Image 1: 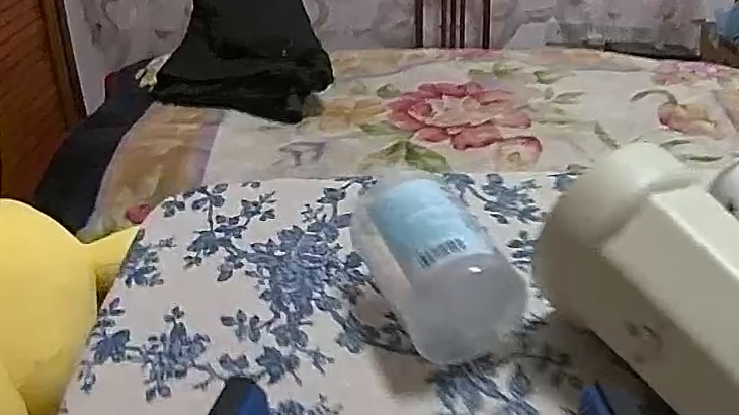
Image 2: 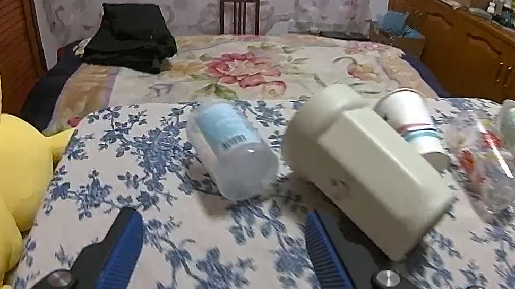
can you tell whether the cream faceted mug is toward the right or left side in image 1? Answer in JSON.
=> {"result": "right"}
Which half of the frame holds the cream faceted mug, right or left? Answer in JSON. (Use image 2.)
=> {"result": "right"}
